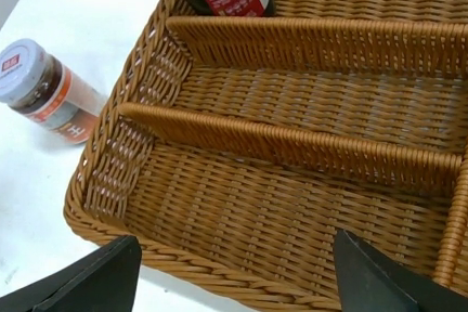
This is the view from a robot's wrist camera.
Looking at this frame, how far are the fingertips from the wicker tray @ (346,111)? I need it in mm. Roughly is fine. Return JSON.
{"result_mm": 199}
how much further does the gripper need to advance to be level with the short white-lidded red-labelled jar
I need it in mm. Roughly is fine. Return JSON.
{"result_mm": 222}
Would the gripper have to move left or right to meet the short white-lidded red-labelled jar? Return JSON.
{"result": "left"}
